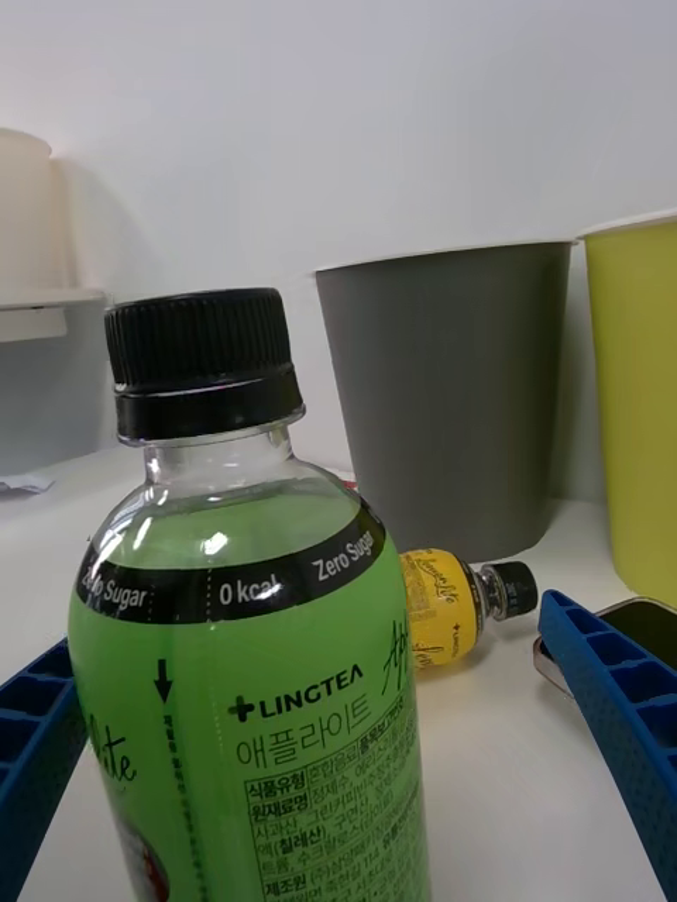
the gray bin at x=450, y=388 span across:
16.8 centimeters.
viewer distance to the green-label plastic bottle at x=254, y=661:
9.7 centimeters.
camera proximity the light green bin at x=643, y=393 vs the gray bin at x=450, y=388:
The light green bin.
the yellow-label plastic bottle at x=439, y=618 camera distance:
28.9 centimeters.
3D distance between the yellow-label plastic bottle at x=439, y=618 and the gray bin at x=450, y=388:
16.2 centimeters.
